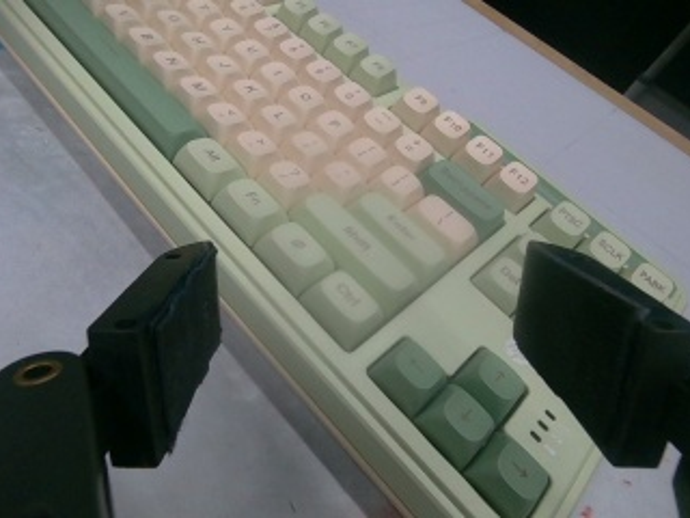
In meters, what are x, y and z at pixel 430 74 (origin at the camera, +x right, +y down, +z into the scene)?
(0.058, -0.126, 0.323)

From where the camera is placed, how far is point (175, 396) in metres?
0.075

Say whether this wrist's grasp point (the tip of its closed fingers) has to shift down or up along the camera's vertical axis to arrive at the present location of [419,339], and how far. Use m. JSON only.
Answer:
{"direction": "down", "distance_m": 0.019}

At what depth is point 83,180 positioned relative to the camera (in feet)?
0.577

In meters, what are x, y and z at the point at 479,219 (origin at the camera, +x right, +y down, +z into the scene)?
(0.052, -0.015, 0.182)

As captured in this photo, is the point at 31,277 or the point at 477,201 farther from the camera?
the point at 477,201

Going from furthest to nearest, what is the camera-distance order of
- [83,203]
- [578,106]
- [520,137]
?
[578,106] > [520,137] > [83,203]

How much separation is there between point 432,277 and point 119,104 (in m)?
0.136

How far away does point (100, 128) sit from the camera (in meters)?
0.172

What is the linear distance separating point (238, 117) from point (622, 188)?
0.253 meters

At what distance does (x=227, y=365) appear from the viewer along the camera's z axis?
0.149 meters

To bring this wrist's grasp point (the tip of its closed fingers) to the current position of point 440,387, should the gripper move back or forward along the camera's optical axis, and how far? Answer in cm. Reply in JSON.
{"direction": "forward", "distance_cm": 2.7}

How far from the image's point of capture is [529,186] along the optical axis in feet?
0.650

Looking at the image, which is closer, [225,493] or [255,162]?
[225,493]

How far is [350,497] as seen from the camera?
137mm

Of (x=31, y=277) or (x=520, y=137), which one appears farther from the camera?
(x=520, y=137)

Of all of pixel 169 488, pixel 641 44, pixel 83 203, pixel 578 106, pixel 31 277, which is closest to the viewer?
pixel 169 488

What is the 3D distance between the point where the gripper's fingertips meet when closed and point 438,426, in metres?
0.048

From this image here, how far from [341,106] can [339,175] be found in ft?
0.147

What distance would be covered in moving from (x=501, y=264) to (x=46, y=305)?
153 mm

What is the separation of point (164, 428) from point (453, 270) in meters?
0.122

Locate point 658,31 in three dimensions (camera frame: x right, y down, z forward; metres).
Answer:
(0.890, -0.647, 1.348)

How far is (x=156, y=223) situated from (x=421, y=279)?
0.320 feet

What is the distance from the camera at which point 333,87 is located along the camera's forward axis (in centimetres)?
21.1

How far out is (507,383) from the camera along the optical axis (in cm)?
14.2

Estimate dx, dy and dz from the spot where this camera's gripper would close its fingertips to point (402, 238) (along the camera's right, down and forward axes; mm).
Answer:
(15, -14, 54)

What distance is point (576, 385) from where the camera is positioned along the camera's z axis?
0.276 feet
